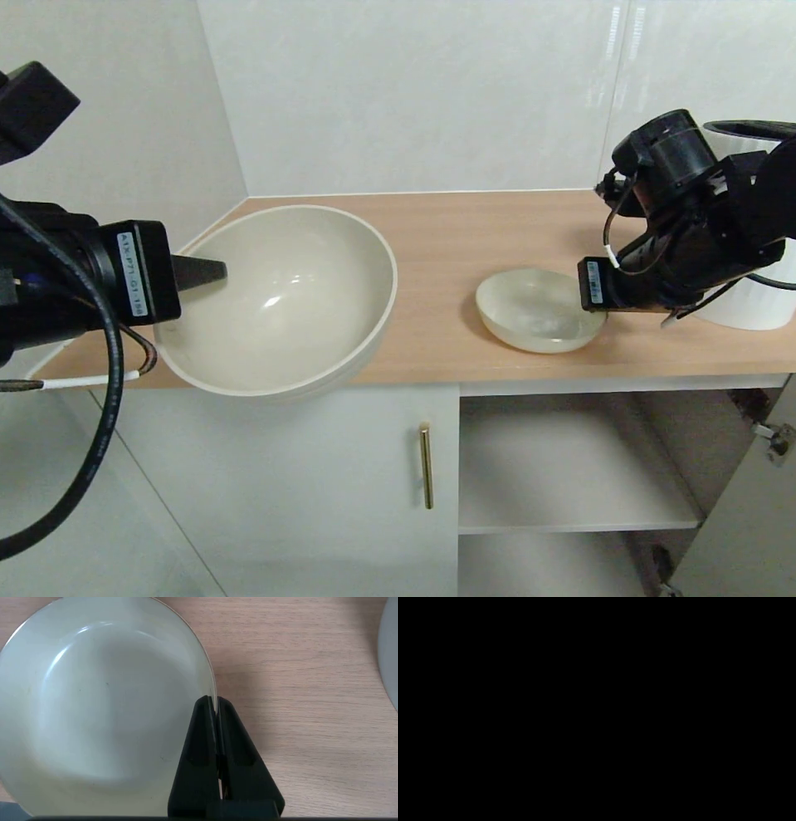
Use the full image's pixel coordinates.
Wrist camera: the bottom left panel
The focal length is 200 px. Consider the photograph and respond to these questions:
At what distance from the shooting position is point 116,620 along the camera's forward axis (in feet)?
0.50

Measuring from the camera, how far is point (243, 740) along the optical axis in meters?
0.09

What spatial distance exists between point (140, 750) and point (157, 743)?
0.02 m

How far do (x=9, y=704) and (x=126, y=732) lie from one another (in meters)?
0.09

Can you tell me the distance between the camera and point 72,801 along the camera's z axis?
0.15 metres

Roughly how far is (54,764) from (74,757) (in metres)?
0.01

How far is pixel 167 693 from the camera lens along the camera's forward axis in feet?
0.52

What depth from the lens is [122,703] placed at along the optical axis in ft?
0.54

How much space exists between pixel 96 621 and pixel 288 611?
0.15 metres

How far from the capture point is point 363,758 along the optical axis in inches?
5.46

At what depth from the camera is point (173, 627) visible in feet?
0.46

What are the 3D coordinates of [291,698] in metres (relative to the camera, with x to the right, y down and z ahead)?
(0.068, -0.007, 0.147)

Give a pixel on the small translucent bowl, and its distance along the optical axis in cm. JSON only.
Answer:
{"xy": [99, 709], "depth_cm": 16.8}

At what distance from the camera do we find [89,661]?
0.16 m

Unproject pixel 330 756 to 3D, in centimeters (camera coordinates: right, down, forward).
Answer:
(9.3, 3.4, 14.1)
